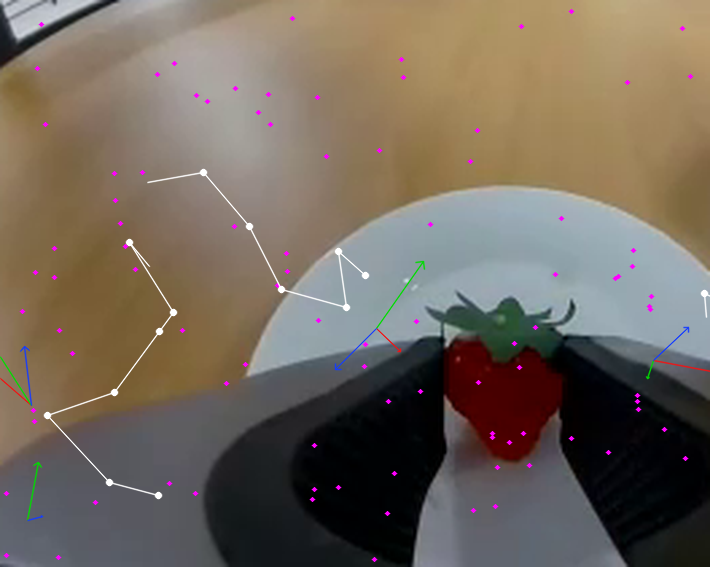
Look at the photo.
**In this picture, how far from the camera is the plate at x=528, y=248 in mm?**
About 137 mm.

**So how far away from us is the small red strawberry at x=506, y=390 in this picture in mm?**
Roughly 106 mm.

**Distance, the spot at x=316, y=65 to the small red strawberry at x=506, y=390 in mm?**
Around 240 mm, point to point.

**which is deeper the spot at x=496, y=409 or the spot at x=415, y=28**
I'd go with the spot at x=415, y=28.

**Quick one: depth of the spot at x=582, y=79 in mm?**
It's 189 mm away.

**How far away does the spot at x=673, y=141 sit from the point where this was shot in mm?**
146 mm.

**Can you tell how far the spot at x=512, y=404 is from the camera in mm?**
Around 106 mm.

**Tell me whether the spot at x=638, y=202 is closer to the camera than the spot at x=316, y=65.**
yes

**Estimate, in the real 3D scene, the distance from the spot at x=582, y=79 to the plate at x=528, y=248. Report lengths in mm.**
135 mm

